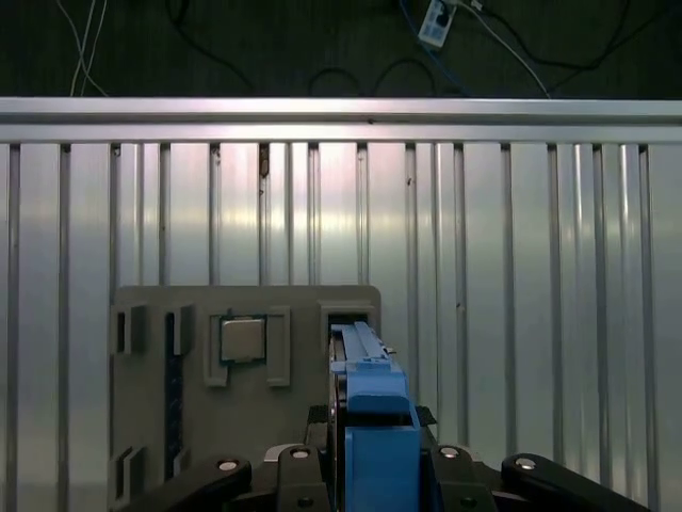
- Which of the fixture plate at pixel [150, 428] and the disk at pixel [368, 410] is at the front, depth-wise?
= disk
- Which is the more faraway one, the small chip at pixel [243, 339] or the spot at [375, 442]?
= small chip at pixel [243, 339]
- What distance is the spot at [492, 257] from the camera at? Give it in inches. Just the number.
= 13.7
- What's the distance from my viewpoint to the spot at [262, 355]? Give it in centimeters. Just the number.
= 32.4
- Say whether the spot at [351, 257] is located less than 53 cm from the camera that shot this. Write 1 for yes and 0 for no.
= 1
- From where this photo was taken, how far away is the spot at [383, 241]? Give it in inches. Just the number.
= 13.5
